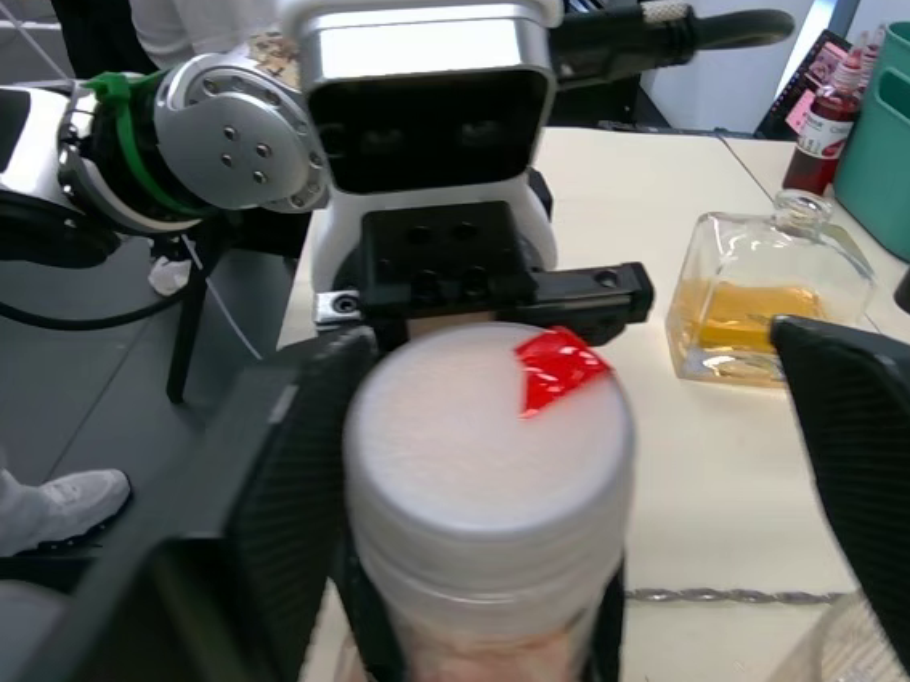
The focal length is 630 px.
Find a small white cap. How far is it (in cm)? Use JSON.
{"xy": [490, 512], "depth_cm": 7.3}
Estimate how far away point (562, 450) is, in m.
0.080
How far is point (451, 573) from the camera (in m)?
0.074
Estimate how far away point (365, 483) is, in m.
0.077
